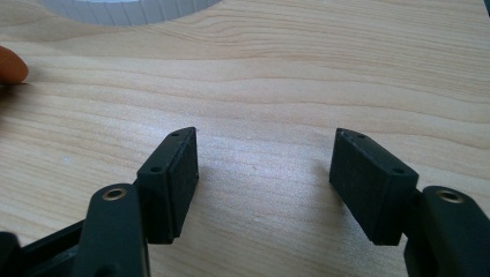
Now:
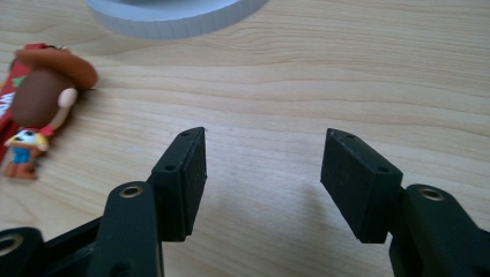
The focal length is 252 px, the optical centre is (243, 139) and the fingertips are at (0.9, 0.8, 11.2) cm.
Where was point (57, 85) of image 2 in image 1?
out of view
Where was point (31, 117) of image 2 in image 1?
out of view
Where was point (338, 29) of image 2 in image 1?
[317, 21]
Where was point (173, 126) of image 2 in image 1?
[122, 131]
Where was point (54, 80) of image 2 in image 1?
out of view
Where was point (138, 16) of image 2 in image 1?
out of view
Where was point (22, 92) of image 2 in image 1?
out of view
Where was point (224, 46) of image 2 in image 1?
[188, 36]
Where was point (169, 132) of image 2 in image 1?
[116, 138]
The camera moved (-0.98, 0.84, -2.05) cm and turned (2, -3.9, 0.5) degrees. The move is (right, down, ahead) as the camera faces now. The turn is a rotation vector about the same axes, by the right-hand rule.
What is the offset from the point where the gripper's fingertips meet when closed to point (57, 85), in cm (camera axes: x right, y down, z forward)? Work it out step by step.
Same point in image 1: out of view, so can't triangulate
Estimated depth ≈ 13.3 cm
Right of the camera ≈ -10.0 cm
Down from the camera ≈ -2.9 cm
Offset = (right, down, depth) − fingertips = (-10.0, -2.9, 13.3) − (0.9, 0.8, 11.2) = (-10.9, -3.7, 2.1) cm
Between the fingers? no
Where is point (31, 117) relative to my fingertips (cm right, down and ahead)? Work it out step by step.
Same point in image 1: out of view, so can't triangulate
Estimated depth ≈ 12.7 cm
Right of the camera = (x − centre x) × depth ÷ focal length = (31 − 243) × 12.7 ÷ 252 = -10.7 cm
Down from the camera = (y − centre y) × depth ÷ focal length = (117 − 139) × 12.7 ÷ 252 = -1.1 cm
Offset = (right, down, depth) − fingertips = (-10.7, -1.1, 12.7) − (0.9, 0.8, 11.2) = (-11.6, -1.9, 1.5) cm
Between the fingers? no
